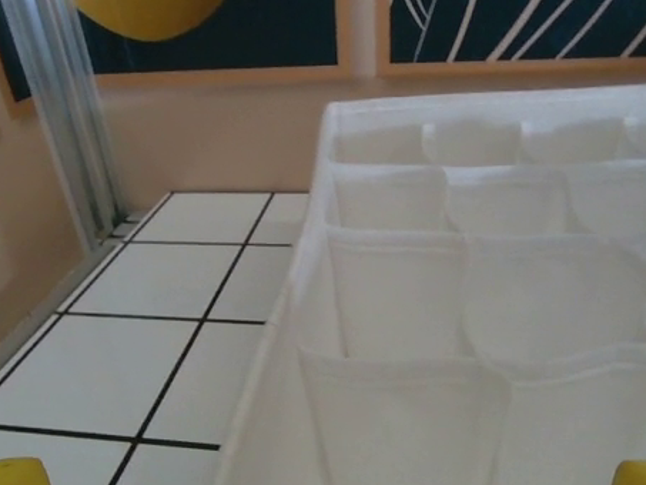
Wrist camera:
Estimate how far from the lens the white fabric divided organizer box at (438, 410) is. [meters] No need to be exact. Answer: Somewhere near 0.19 m.
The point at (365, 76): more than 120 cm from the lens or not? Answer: No
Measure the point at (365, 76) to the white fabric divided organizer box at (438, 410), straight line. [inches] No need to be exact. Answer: About 14 in apart.
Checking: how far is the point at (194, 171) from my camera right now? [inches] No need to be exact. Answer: The point at (194, 171) sits about 21 in away.
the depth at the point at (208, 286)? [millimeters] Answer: Maybe 394 mm.
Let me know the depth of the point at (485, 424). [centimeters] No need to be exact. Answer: 19 cm, roughly.
